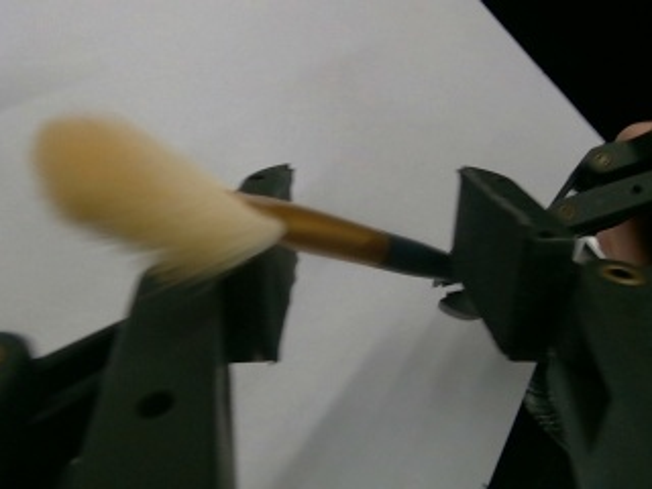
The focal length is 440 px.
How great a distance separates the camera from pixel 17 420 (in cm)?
5.9

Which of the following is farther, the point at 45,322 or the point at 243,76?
the point at 243,76

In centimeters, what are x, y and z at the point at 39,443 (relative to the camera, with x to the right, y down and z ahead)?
(-4.0, 2.8, 6.4)

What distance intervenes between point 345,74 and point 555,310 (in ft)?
0.86

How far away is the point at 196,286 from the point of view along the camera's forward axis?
7.9 cm

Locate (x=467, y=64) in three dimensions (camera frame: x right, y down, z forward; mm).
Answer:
(132, -167, 402)

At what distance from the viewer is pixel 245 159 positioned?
0.24 meters

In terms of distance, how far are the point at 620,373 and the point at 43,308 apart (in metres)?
0.18

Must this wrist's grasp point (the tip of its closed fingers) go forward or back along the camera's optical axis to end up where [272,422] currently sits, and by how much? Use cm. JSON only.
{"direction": "forward", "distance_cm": 8.1}

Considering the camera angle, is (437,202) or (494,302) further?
(437,202)

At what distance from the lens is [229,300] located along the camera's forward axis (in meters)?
0.08

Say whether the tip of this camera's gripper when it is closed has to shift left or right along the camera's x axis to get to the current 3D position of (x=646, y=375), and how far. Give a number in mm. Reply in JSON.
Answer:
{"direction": "right", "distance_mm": 31}

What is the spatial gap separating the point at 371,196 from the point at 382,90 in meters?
0.10

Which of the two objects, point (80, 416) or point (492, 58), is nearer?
point (80, 416)

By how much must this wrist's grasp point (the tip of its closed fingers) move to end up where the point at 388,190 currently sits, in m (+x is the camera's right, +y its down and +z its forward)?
(0.029, -0.030, 0.174)

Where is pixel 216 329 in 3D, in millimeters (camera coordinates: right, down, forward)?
(-17, 13, 69)

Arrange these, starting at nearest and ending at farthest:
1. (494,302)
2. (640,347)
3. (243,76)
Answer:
(640,347) → (494,302) → (243,76)

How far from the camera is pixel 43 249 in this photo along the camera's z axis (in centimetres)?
17.6

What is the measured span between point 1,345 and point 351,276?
0.18 metres

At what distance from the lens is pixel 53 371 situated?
0.229 ft

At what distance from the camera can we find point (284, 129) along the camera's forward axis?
0.853 feet

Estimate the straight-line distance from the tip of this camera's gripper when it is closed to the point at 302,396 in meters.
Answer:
0.12

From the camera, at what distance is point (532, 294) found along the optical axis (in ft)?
0.27

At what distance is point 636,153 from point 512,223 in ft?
0.32

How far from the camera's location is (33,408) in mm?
64

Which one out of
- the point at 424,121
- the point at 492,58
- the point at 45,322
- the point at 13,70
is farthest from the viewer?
the point at 492,58
